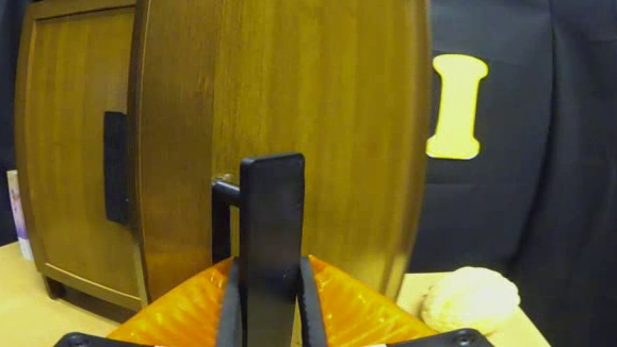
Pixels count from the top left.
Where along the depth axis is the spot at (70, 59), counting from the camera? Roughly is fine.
0.34 metres

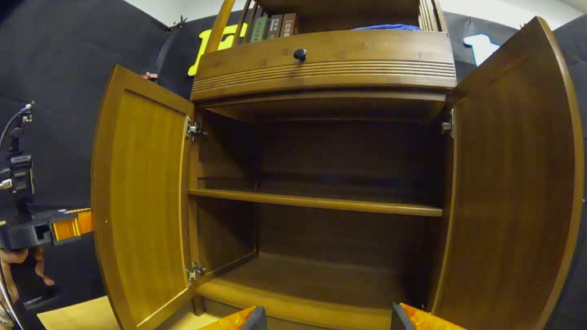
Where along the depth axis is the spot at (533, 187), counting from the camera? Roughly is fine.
0.15 metres

